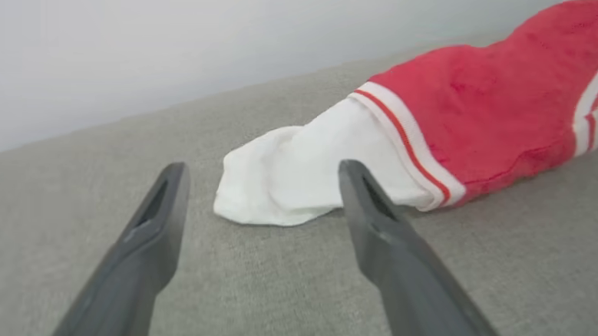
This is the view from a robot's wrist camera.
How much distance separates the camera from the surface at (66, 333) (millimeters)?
roughly 59mm

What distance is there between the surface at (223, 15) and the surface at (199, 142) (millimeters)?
roughly 235mm

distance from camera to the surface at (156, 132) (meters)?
roughly 0.325m

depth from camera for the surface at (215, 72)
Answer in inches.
roughly 19.9in

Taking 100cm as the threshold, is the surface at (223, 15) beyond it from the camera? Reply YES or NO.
NO

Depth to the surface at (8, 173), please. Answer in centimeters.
roughly 30.7cm

